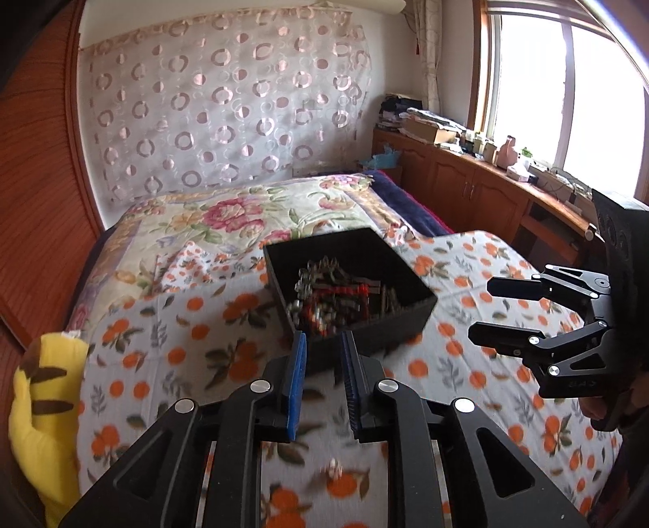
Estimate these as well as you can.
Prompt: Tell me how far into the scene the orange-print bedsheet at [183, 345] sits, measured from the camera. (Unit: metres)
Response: 0.218 m.

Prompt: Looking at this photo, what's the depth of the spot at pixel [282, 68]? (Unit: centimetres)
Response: 138.0 cm.

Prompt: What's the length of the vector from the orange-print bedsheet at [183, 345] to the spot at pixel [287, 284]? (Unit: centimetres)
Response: 13.4 cm.

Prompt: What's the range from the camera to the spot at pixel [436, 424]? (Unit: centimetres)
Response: 6.3 cm.

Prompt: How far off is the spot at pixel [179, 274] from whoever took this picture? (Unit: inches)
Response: 25.2 in.

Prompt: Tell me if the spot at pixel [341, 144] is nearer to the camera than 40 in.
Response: No.

